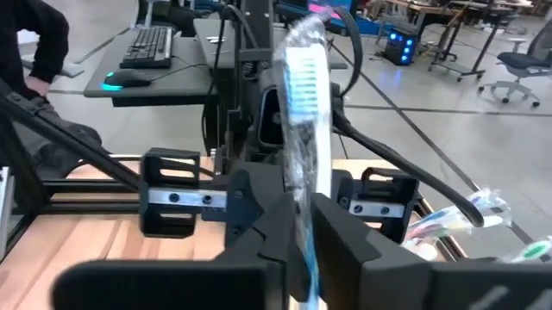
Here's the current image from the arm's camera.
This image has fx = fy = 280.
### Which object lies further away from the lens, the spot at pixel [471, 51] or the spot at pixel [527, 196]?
the spot at pixel [471, 51]

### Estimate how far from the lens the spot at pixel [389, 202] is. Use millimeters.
roughly 196mm

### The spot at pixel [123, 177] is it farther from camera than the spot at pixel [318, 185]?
yes

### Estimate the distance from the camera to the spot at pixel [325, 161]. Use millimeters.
roughly 115mm

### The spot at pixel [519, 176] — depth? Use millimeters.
roughly 2369mm

